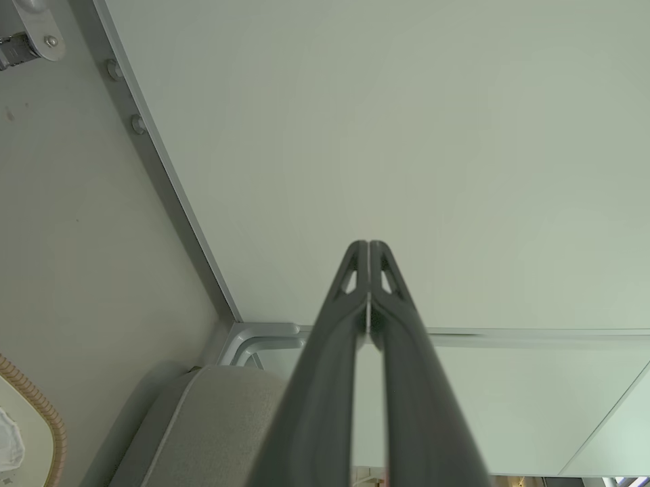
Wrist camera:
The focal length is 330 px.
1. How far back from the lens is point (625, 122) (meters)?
~0.442 m.
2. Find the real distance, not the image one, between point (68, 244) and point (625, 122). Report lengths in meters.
~0.882 m.
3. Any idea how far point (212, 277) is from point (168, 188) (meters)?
~0.276 m.
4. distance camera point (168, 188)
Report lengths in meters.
~0.769 m.
